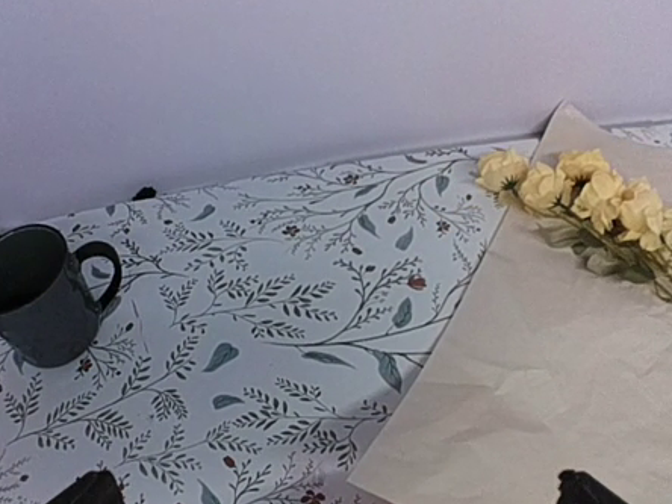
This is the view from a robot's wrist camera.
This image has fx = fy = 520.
- Find the distance between the spot at 176,229 and the spot at 218,20. Measure in m. Number only.
= 0.201
- Tell me the distance from the viewpoint to the spot at 53,324. Measure in m. Number only.
= 0.345
- How far away from the viewer does the spot at 510,56 sit? Measure in m. Number only.
= 0.521
- Identify whichever of the spot at 647,176 and the spot at 218,20 lies farther from the camera.
= spot at 647,176
- In this image, is the spot at 176,229 over 0.3 m away from the camera?
= Yes.
- Does the spot at 106,309 lie beyond 0.95 m of the camera?
= No.
- Report the depth value at the spot at 64,103. Measure in m. Number only.
= 0.435
